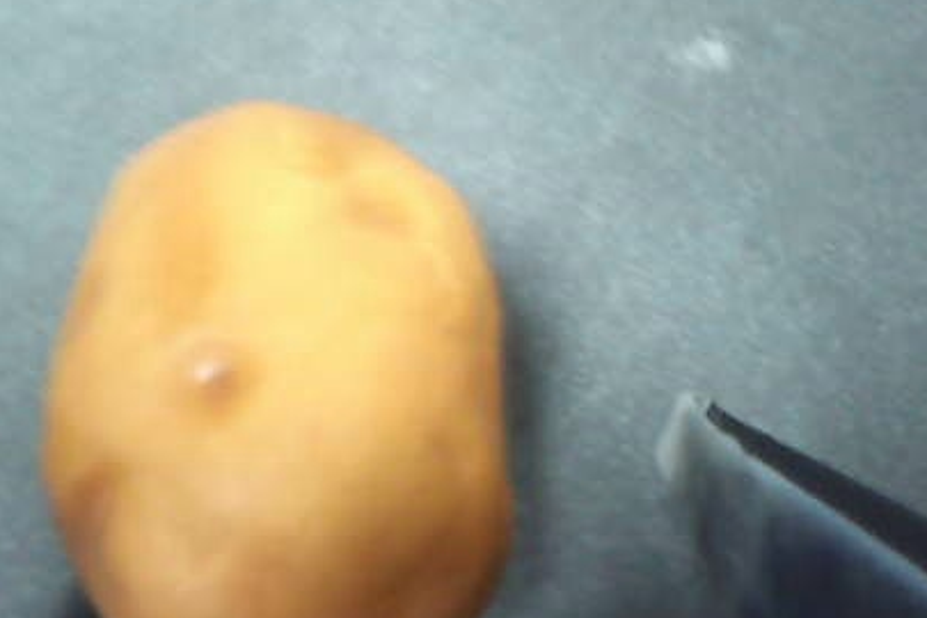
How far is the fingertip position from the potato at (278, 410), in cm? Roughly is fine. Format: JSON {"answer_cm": 2}
